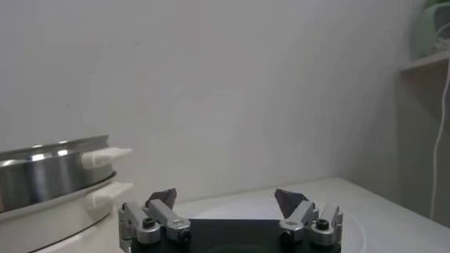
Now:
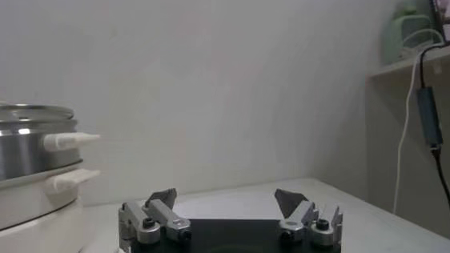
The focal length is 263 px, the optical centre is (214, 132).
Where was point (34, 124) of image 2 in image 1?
[72, 145]
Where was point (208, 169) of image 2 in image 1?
[234, 172]
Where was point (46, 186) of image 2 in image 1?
[85, 202]
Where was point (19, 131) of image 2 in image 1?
[59, 153]
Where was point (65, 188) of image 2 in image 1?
[102, 202]
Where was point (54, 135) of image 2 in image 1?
[90, 153]
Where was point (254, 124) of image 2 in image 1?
[278, 126]
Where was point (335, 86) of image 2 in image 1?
[362, 82]
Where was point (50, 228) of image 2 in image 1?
[91, 241]
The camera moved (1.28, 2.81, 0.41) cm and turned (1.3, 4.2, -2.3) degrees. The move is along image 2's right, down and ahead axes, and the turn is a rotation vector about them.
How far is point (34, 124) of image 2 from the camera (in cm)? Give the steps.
Same point in image 1: (72, 145)
Lens distortion: small
With the camera's turn undone = (72, 145) rotated by (-1.3, -4.2, 2.3) degrees = (45, 145)
Disparity in y = 145 - 124 = 21 px
Pixels from centre = 145 - 132 = 13 px
Depth = (focal length · move down - pixels from centre · move ahead) / disparity = (263 · 2.81 - 13 · 0.41) / 21 = (739.03 - 5.33) / 21 = 733.7 / 21 = 34.9 cm
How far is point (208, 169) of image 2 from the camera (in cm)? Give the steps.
Same point in image 1: (234, 172)
Lens distortion: small
With the camera's turn undone = (234, 172) rotated by (-1.3, -4.2, 2.3) degrees = (213, 178)
Disparity in y = 178 - 169 = 9 px, too small to triangulate
Estimated depth ≈ 74.6 cm
